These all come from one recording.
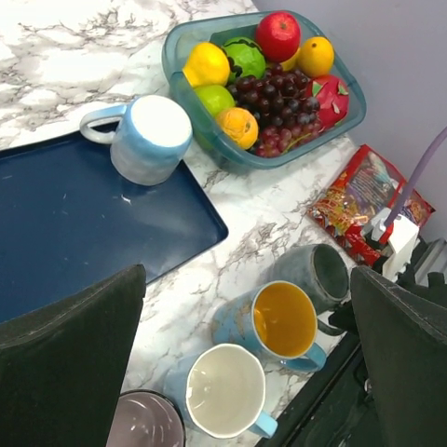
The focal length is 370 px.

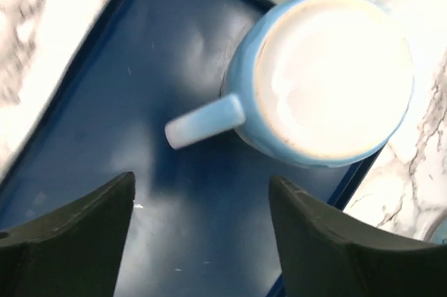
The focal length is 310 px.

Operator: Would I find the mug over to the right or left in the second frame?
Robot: Right
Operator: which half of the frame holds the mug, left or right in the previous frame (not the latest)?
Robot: Left
